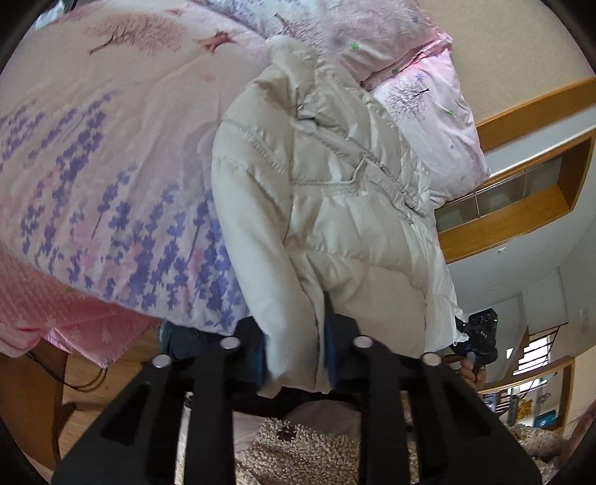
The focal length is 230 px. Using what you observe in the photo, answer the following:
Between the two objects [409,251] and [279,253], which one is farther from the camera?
[409,251]

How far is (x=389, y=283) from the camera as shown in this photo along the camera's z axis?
185mm

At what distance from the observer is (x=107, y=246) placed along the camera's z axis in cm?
8.6

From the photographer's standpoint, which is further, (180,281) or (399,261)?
(399,261)

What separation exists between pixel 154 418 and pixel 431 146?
2.390ft

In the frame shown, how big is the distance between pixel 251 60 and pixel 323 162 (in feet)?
0.629

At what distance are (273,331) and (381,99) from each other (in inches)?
23.70

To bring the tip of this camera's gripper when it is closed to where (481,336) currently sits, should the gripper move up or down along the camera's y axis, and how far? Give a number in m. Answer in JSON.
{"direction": "down", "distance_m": 0.162}

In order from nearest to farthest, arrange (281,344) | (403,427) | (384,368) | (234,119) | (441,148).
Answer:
(403,427) < (384,368) < (281,344) < (234,119) < (441,148)

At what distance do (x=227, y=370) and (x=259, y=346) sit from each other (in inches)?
0.75

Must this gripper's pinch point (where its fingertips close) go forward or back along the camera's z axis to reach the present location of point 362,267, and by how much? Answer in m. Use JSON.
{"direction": "forward", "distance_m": 0.038}

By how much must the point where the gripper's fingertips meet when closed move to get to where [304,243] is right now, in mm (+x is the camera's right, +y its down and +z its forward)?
(6, -36, 17)

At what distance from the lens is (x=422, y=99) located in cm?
44.0

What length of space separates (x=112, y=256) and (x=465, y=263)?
2.616 meters

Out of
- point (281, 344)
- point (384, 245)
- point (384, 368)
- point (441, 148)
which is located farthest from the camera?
point (441, 148)

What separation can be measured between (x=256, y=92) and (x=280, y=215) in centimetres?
10.6

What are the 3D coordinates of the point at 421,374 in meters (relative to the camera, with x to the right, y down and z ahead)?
(0.044, 0.045, 0.062)

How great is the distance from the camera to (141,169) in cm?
10.7

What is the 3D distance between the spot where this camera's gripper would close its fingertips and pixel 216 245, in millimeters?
60

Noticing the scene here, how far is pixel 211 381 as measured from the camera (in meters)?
0.061

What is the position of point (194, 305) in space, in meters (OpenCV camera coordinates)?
(-0.057, 0.033, 0.117)

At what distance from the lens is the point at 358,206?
0.187 m

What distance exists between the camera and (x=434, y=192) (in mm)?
679

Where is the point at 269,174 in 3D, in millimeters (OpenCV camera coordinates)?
(-16, -45, 139)

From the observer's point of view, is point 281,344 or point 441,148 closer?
point 281,344

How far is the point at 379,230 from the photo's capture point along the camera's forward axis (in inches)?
7.42

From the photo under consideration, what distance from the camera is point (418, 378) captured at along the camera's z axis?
62mm
